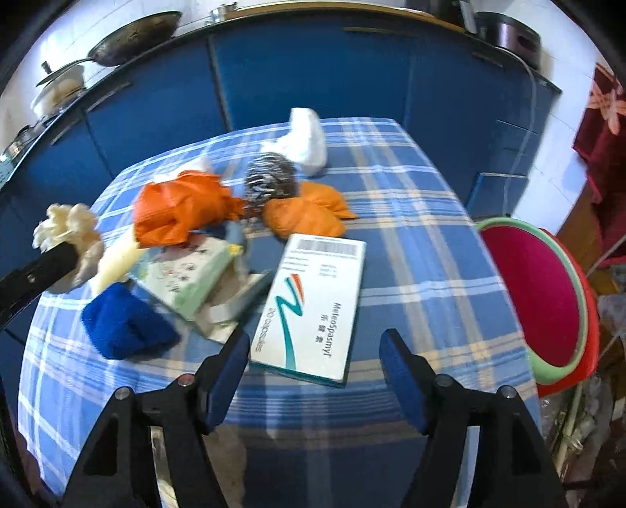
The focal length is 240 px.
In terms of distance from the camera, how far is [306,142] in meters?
0.204

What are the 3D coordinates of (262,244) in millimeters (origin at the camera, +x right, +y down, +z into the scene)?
(-39, -20, 182)

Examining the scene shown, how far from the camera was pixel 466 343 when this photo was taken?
0.401ft

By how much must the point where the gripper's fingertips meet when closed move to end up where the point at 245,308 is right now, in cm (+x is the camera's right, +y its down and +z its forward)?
(-4.2, -1.4, 0.9)

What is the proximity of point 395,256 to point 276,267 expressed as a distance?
8.5 centimetres

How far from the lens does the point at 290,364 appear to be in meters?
0.113

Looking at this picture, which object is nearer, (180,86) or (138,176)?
(138,176)

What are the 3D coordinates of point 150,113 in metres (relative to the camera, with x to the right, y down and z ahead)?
(-0.392, -0.380, 0.382)

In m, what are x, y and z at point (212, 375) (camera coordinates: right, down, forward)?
(-0.037, 0.039, 0.077)

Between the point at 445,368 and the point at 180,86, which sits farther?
the point at 180,86

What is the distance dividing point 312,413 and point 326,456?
0.085 ft

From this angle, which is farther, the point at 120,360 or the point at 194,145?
the point at 194,145

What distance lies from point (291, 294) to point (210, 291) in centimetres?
4.7

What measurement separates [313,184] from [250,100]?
42.2 cm

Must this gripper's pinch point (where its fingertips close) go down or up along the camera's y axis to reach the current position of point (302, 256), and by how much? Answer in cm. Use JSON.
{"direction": "up", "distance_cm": 4.5}

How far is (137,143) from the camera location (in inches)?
16.86

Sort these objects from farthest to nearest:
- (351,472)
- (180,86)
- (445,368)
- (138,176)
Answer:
1. (180,86)
2. (138,176)
3. (445,368)
4. (351,472)

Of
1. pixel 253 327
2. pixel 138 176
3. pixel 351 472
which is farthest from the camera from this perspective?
pixel 138 176

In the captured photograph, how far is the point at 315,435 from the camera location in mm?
103

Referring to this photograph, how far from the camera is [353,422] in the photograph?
10.5 centimetres

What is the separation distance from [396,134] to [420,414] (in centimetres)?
34.4

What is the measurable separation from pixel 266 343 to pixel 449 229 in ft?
0.548

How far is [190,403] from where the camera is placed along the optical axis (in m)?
0.065

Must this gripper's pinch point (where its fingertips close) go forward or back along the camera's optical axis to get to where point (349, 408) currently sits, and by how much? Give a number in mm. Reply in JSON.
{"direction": "back", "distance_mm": 19}

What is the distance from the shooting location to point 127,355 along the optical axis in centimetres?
11.7

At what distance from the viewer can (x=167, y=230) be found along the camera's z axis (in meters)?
0.135

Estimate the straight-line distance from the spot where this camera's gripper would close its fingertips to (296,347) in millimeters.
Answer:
16
